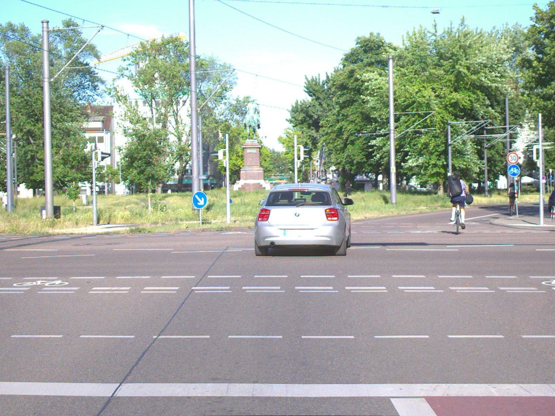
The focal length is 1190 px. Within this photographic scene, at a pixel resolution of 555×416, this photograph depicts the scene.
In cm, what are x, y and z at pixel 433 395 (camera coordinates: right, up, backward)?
(112, -134, -852)

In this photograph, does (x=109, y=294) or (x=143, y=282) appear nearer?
(x=109, y=294)

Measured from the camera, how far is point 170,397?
838cm

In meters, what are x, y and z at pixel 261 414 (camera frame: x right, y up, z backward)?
(-0.11, -1.35, -7.82)

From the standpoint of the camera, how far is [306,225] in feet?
71.6

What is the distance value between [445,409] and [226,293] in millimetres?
7671

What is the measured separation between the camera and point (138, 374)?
9413mm

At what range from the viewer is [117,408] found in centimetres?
796

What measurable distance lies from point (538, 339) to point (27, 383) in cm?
506

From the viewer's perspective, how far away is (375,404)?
813 cm

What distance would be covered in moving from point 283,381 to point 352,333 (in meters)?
2.90

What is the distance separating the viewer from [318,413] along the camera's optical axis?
25.8 ft

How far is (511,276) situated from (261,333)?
7.12m

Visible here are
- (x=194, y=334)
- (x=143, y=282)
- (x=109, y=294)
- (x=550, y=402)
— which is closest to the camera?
(x=550, y=402)

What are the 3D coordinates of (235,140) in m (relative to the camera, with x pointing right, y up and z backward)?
(-1.64, 2.65, -46.80)

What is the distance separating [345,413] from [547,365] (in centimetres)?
264

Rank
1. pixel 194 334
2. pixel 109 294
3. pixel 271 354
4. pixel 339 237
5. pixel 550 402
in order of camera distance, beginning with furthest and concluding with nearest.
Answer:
pixel 339 237
pixel 109 294
pixel 194 334
pixel 271 354
pixel 550 402

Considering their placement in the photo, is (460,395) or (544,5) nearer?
(460,395)

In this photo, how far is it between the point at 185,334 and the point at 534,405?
175 inches

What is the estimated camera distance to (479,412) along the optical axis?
25.7 ft

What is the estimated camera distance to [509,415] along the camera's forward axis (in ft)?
25.6

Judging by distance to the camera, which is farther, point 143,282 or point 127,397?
point 143,282

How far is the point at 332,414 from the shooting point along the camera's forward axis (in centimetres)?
782
